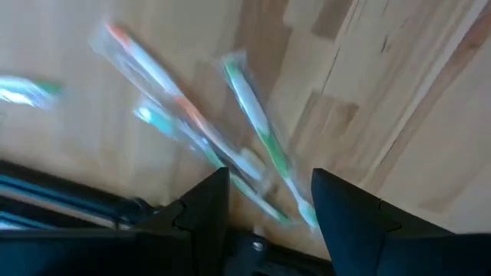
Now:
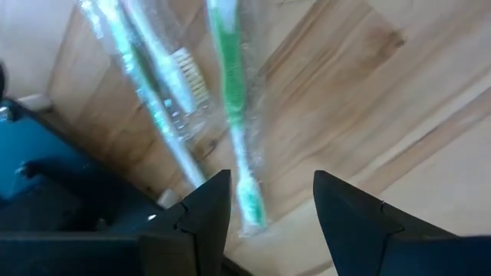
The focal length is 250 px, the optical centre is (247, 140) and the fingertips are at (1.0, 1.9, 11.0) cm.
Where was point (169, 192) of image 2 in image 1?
[258, 225]
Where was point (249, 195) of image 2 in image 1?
[307, 211]
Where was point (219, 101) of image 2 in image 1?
[272, 168]
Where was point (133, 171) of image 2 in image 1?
[234, 220]
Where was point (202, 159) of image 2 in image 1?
[272, 200]
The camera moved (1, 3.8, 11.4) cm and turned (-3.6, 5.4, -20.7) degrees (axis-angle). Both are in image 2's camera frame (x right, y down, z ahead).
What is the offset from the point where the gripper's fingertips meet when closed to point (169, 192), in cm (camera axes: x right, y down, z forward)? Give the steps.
Match in image 1: (258, 225)
Lens distortion: small
With the camera's turn undone = (258, 225) rotated by (3.6, -5.4, 20.7) degrees = (207, 203)
Shift in x = 207 - 169 = 38 px
Pixels from centre = 207 - 247 = -40 px
Depth = (focal length * move right - pixels from centre * move ahead) / shift = (250 * 1 - (-40) * 11.4) / 38 = (250 - (-456)) / 38 = 706 / 38 = 18.6 cm
Right of the camera = (x - centre x) * depth / focal length = (169 - 247) * 18.6 / 250 = -5.8 cm
Down from the camera = (y - centre y) * depth / focal length = (192 - 140) * 18.6 / 250 = 3.9 cm
From the fingertips = (right, down, depth) - fingertips = (-5.8, 3.9, 18.6) - (1.0, 1.9, 11.0) = (-6.8, 2.0, 7.6) cm
If I closed now, would that point be between the fingertips? no
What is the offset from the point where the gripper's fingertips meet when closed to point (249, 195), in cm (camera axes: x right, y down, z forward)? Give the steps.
Match in image 1: (307, 211)
Lens distortion: small, but the shift is too small to rely on once the turn is undone
Depth by eye: about 16.6 cm
Right of the camera = (x - centre x) * depth / focal length = (249 - 247) * 16.6 / 250 = 0.1 cm
Down from the camera = (y - centre y) * depth / focal length = (195 - 140) * 16.6 / 250 = 3.7 cm
From the fingertips = (right, down, depth) - fingertips = (0.1, 3.7, 16.6) - (1.0, 1.9, 11.0) = (-0.9, 1.8, 5.6) cm
If I closed now, would that point be between the fingertips? no
